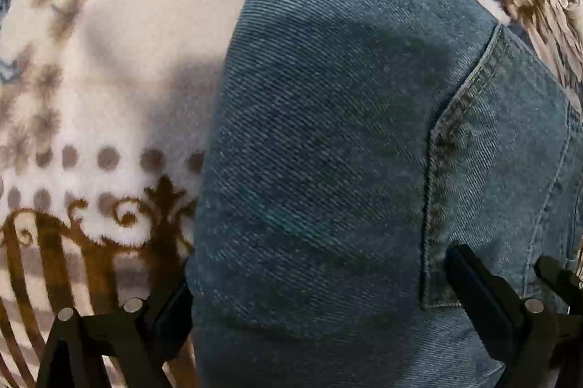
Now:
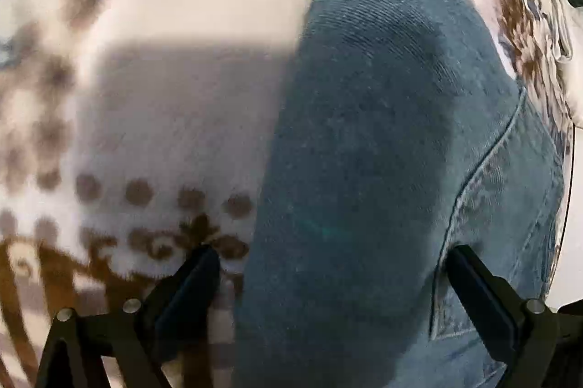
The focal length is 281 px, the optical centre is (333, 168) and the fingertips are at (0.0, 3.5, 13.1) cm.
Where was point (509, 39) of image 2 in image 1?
out of view
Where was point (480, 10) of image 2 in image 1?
out of view
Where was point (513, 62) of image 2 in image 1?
[504, 6]
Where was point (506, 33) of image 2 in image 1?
out of view
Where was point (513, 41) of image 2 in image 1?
out of view
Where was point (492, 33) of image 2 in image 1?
out of view
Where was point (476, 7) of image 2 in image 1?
out of view
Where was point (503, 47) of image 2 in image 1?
out of view
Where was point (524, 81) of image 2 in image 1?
[522, 25]
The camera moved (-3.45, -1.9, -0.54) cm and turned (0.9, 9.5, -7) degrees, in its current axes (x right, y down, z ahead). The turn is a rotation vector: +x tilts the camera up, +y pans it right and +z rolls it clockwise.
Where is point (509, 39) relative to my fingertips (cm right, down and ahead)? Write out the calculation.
Same point in image 1: out of view, so can't triangulate
Depth ≈ 19.7 cm
Right of the camera ≈ 15.9 cm
Down from the camera ≈ -11.7 cm
Offset = (right, down, depth) − fingertips = (15.9, -11.7, 19.7) − (0.0, 3.5, 13.1) = (15.9, -15.2, 6.6) cm
Would closing now pinch that exact spot? no
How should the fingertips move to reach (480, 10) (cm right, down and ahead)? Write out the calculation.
Same point in image 1: out of view, so can't triangulate
Depth ≈ 16.8 cm
Right of the camera ≈ 11.3 cm
Down from the camera ≈ -12.2 cm
Offset = (right, down, depth) − fingertips = (11.3, -12.2, 16.8) − (0.0, 3.5, 13.1) = (11.3, -15.7, 3.7) cm
Would closing now pinch that exact spot? no
